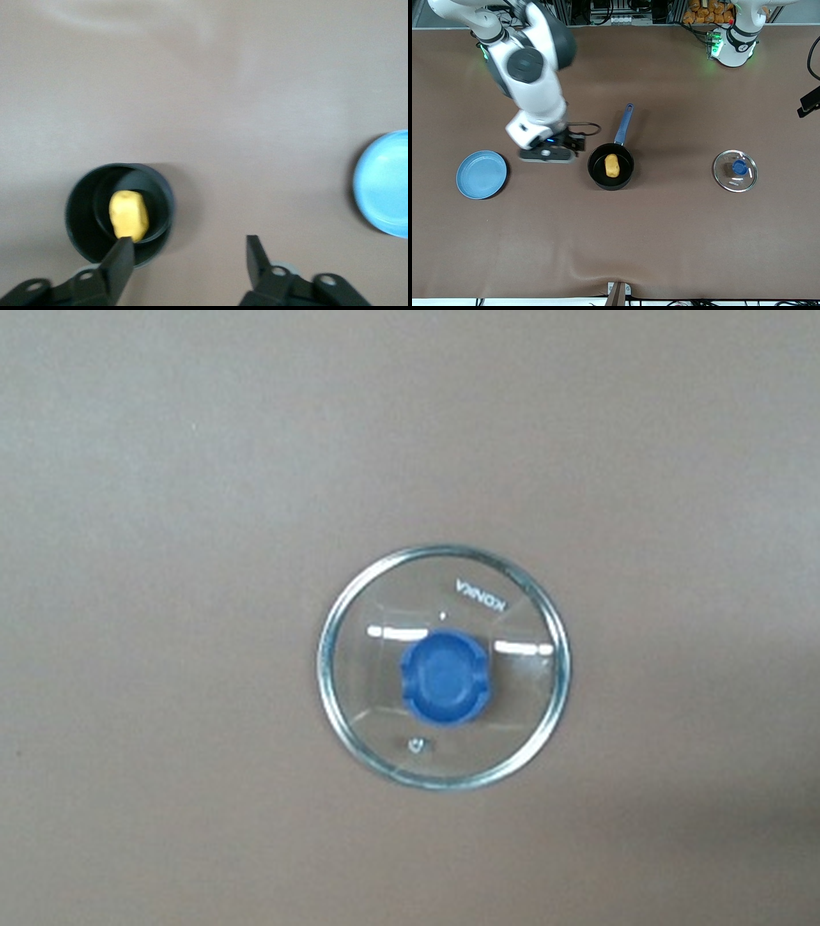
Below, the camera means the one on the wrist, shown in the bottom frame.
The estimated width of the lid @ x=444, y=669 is 17 centimetres.
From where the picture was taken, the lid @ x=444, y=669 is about 57 centimetres away.
